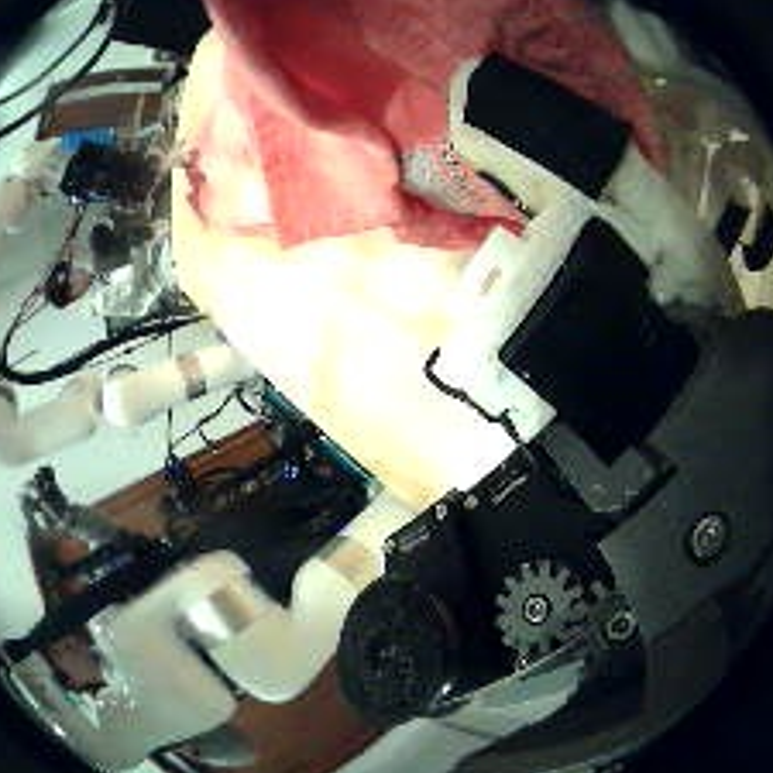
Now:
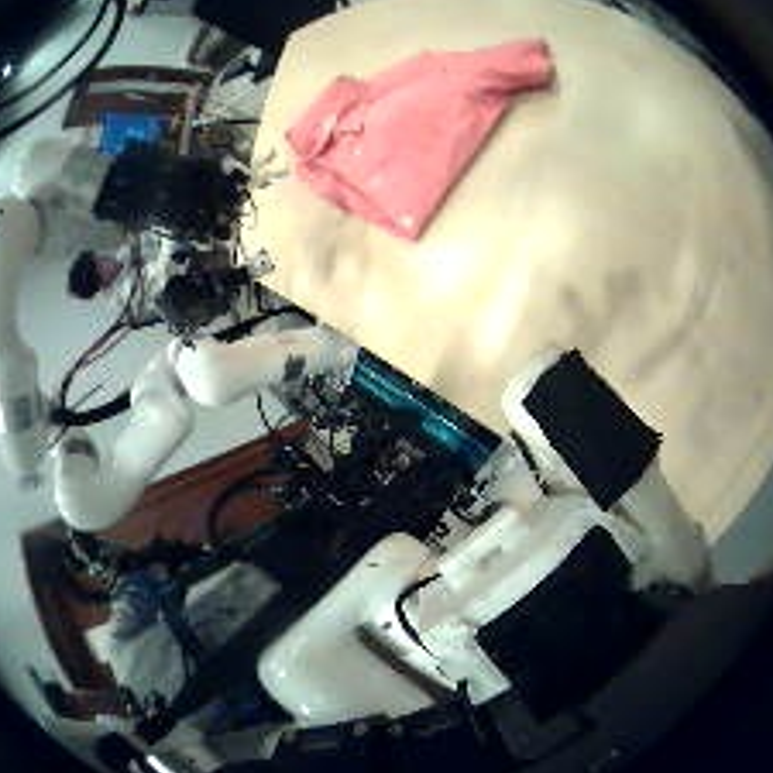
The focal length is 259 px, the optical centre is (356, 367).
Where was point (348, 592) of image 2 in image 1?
[174, 590]
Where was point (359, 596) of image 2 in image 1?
[178, 594]
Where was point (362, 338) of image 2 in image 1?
[250, 356]
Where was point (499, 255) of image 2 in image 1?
[326, 274]
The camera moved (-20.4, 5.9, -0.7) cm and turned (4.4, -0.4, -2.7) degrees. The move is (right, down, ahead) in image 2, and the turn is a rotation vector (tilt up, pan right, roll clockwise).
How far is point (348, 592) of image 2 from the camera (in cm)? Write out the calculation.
In image 1: (174, 590)
Lens distortion: too large to triangulate
Depth ≈ 17.6 cm
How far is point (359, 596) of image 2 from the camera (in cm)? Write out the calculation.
In image 1: (178, 594)
Lens distortion: too large to triangulate
Depth ≈ 17.2 cm
